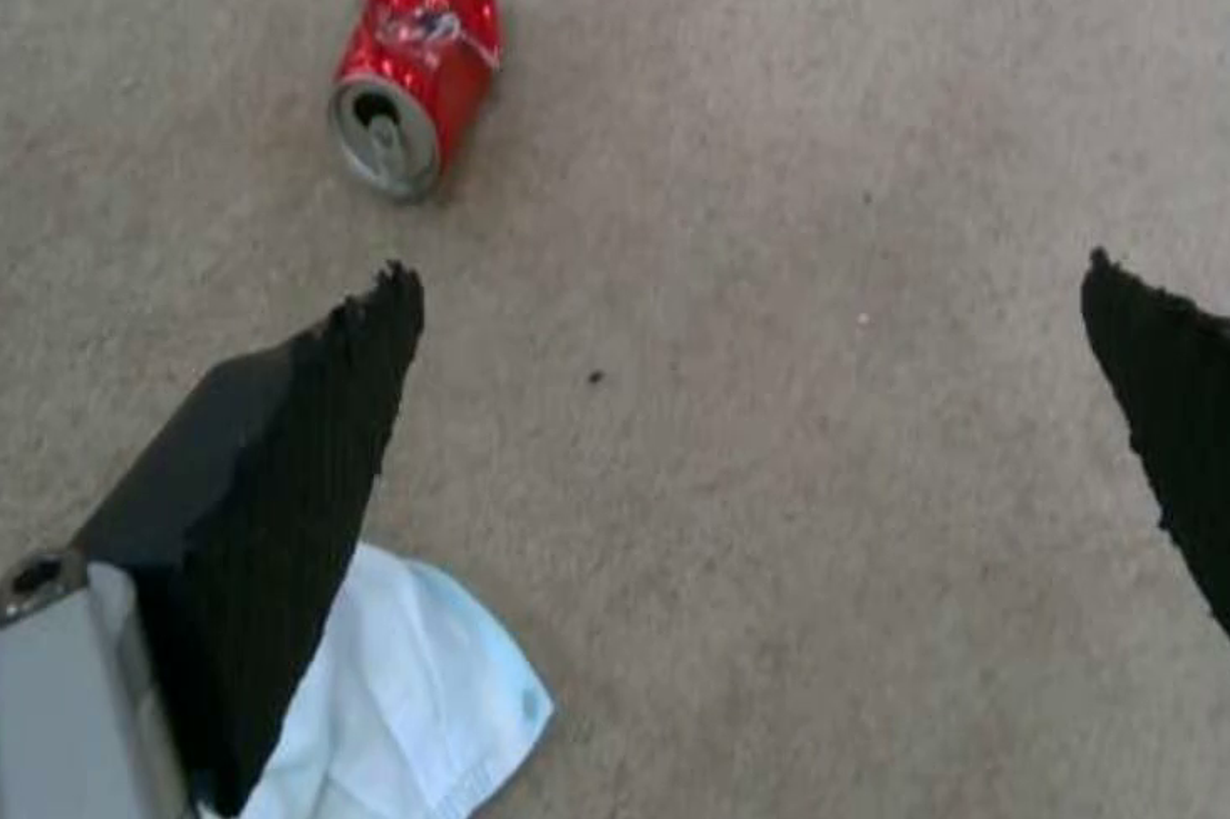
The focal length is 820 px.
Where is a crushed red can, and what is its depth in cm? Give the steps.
Pixel: (414, 42)
Edges: (353, 30), (499, 68)
Span in the image = sqrt((499 - 353)^2 + (68 - 30)^2) = 151 px
Actual span: about 7.4 cm
Depth = focal length * actual span / span in the image = 820 * 7.4 / 151 = 40.2 cm
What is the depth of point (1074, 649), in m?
0.313
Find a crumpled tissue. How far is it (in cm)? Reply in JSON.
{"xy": [406, 719], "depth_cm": 27.2}
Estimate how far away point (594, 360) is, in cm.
36.5
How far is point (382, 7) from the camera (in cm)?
40.4
